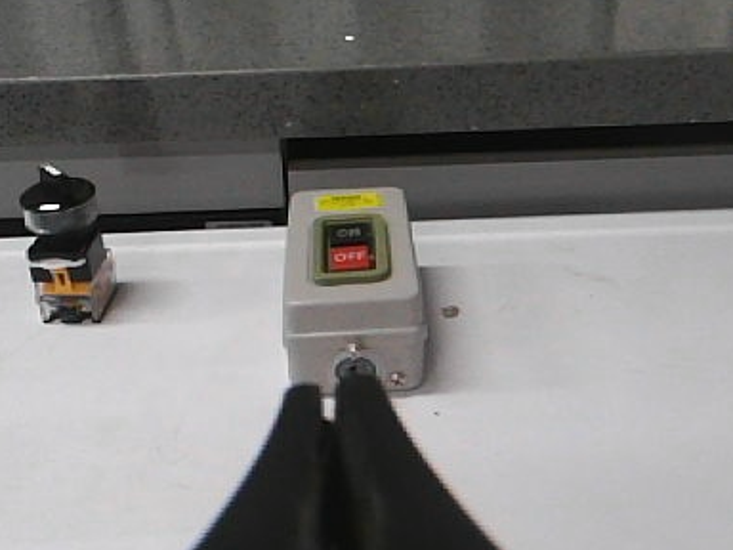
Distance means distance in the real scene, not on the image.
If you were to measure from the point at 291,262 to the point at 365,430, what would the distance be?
31.2 centimetres

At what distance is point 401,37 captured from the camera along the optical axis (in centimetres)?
52.0

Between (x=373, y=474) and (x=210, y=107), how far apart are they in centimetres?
42.0

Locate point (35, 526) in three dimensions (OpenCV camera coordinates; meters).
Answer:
(-0.121, 0.091, 0.350)

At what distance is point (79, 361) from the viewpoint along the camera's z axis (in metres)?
0.434

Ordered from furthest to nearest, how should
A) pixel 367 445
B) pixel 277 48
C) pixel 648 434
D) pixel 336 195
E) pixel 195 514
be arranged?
pixel 277 48
pixel 336 195
pixel 648 434
pixel 195 514
pixel 367 445

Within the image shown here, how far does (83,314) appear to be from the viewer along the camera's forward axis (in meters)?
0.457

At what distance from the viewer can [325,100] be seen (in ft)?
1.598

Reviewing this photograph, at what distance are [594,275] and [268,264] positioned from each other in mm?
168

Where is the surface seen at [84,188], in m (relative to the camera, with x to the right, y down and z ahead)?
(-0.135, -0.041, 0.443)

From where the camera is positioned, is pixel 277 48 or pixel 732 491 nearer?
pixel 732 491

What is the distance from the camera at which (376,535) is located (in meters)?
0.081

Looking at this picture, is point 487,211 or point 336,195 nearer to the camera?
point 336,195

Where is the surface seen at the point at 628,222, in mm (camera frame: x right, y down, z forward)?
(144, -29, 524)

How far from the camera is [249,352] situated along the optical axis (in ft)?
1.433

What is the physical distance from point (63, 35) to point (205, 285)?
0.189m

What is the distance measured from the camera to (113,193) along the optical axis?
21.04 inches

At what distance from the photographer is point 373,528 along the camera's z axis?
83 millimetres

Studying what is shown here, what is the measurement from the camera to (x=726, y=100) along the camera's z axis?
0.487 meters

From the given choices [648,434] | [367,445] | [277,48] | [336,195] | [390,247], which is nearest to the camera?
[367,445]

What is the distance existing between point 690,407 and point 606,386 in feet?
0.108

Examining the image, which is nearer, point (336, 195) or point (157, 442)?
point (157, 442)

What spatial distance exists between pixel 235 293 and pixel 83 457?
0.127m
